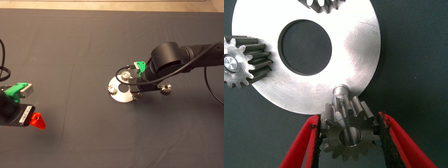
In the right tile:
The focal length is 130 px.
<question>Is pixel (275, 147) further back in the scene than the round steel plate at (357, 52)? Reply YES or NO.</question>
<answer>YES.</answer>
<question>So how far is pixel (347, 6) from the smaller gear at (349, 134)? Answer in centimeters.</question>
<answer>Roughly 10cm.</answer>
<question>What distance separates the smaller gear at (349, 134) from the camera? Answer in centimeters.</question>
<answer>Roughly 9cm.</answer>
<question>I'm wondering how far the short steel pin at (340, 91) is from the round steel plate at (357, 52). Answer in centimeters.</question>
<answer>Roughly 4cm.</answer>
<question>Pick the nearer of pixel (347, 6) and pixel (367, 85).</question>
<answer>Pixel (347, 6).</answer>
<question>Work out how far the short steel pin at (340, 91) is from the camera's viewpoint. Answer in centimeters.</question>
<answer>Roughly 12cm.</answer>
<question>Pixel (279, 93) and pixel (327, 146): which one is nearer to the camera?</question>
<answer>Pixel (327, 146).</answer>
